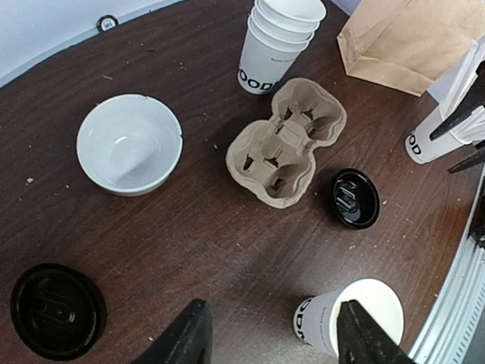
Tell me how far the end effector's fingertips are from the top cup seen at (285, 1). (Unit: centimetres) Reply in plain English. Measured from the fingertips, the top cup seen at (285, 1) is 38 cm away.
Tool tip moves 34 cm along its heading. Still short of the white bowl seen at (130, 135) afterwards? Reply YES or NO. NO.
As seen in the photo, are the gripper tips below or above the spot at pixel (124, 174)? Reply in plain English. The gripper tips appear below the spot at pixel (124, 174) in the photo.
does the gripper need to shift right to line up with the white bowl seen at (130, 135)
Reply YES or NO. NO.
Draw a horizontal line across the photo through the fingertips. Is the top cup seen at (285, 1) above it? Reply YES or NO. YES.
